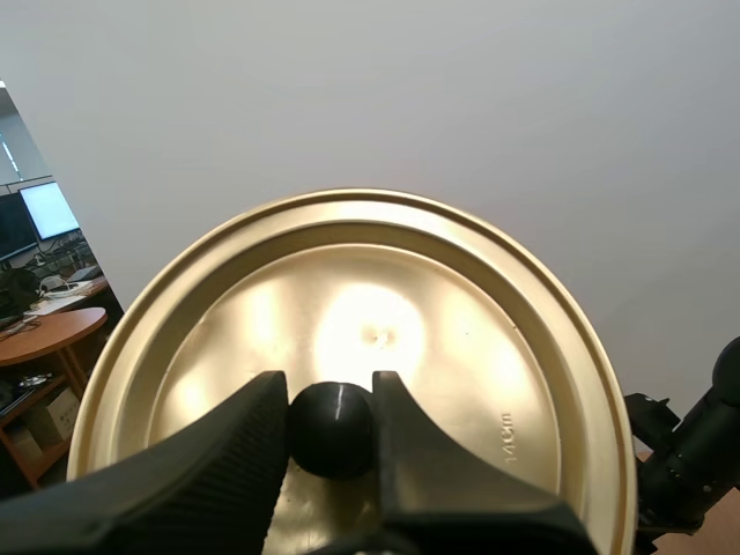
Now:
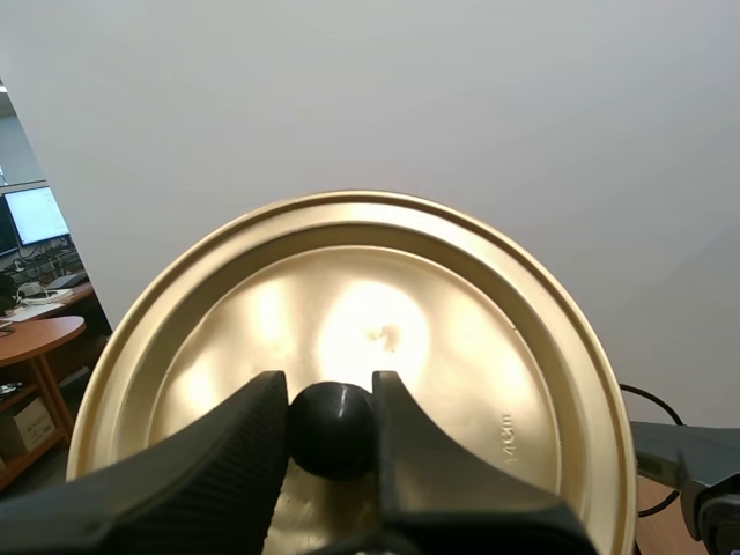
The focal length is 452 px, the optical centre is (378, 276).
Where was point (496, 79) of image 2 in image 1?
[511, 40]
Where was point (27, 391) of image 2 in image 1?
[57, 381]
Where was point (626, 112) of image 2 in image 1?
[654, 68]
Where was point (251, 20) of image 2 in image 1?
out of view
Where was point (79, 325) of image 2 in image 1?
[100, 316]
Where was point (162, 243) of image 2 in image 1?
[172, 233]
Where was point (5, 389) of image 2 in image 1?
[36, 380]
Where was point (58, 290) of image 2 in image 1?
[78, 283]
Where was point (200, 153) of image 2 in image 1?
[204, 138]
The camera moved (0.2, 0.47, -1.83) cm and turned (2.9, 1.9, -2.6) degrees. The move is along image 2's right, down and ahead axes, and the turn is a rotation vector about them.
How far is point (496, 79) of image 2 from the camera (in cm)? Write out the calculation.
In image 1: (511, 40)
Lens distortion: small
Without the rotation = (511, 40) rotated by (-2.9, -1.9, 2.6) degrees = (502, 76)
Disparity in x = 502 - 496 = 6 px, too small to triangulate
Depth by eye ≈ 50.1 cm
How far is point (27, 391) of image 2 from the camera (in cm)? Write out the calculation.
In image 1: (57, 381)
Lens distortion: small
Without the rotation = (57, 381) rotated by (-2.9, -1.9, 2.6) degrees = (24, 393)
Disparity in x = 24 - 27 = -3 px, too small to triangulate
Depth by eye ≈ 217.4 cm
